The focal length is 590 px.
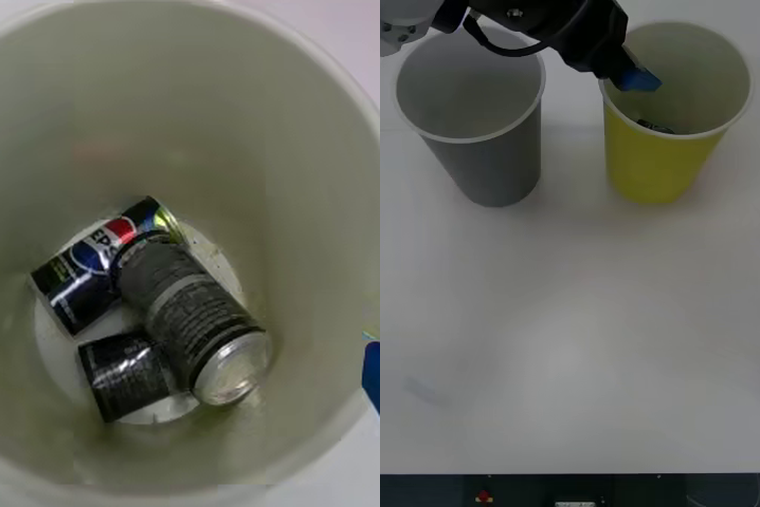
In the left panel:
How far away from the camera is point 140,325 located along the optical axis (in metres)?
0.417

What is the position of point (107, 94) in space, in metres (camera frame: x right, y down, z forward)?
(-0.043, -0.083, 0.298)

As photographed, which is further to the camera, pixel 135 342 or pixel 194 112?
pixel 135 342

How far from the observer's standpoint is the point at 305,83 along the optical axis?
256mm

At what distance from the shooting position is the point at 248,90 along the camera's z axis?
0.926 ft

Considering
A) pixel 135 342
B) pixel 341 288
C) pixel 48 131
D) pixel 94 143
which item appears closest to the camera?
pixel 341 288

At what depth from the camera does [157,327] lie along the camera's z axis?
0.355 metres

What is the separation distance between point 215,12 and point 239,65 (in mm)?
30

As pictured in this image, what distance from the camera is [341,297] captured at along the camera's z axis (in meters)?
0.276

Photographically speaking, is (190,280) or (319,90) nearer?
(319,90)

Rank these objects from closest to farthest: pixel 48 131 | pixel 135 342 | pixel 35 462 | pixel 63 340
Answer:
pixel 35 462
pixel 48 131
pixel 135 342
pixel 63 340

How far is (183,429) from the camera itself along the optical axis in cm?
39.6

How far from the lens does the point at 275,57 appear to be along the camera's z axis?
0.258 meters

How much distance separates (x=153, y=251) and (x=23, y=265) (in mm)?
91

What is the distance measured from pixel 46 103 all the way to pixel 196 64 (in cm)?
7.7

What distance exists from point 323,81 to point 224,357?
0.152 meters

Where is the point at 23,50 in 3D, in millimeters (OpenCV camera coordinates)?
(-74, -90, 249)

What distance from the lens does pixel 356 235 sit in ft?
0.859

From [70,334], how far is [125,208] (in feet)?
0.321

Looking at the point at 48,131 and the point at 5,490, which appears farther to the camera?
the point at 5,490

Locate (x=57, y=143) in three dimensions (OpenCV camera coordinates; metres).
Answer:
(-0.074, -0.061, 0.320)

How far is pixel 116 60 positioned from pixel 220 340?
0.156 m

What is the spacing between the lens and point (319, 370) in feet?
0.898
